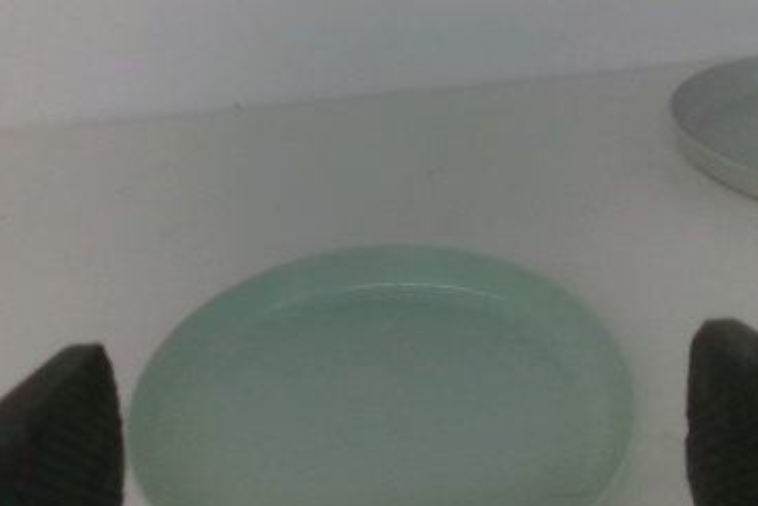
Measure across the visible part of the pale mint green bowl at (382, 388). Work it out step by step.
Real size ≈ 18.7 cm
Opposite edges: (136, 389), (632, 389)
Apparent size = 632 - 136 = 496 px
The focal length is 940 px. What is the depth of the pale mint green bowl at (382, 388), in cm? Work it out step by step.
Distance from the camera = focal length * real size / apparent size = 940 * 18.7 / 496 = 35.4 cm
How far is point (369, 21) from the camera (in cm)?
63.8
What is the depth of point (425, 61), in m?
0.654
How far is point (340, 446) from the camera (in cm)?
35.0
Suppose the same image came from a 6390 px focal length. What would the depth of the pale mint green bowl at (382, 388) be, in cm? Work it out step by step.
Distance from the camera = focal length * real size / apparent size = 6390 * 18.7 / 496 = 240.9 cm
